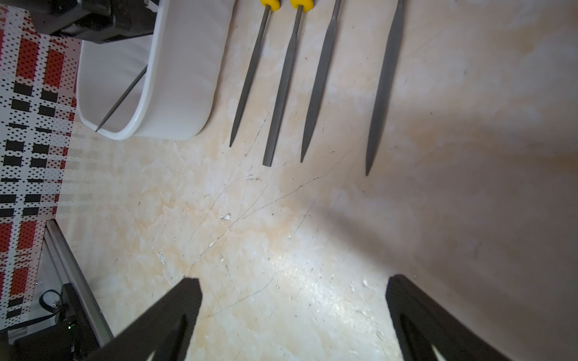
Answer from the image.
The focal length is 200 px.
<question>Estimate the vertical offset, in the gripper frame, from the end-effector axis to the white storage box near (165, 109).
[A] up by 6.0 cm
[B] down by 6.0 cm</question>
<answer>[A] up by 6.0 cm</answer>
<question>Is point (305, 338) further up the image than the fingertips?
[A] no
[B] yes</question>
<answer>[A] no</answer>
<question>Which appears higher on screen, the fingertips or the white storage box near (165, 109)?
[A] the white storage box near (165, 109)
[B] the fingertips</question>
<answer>[A] the white storage box near (165, 109)</answer>
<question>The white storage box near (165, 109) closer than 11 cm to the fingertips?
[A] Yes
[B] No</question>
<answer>[B] No</answer>
